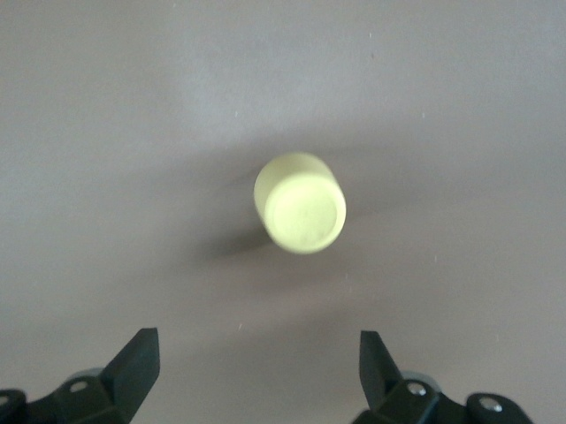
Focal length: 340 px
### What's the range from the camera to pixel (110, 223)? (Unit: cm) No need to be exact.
About 31 centimeters.

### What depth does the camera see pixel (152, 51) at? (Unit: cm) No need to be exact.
Approximately 28 centimeters.

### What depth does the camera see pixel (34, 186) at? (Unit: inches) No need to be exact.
Depth: 12 inches.

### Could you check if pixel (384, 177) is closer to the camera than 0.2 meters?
No

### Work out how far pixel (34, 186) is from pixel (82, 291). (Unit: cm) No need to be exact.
Roughly 10 centimeters.

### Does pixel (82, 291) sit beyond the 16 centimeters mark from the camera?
Yes

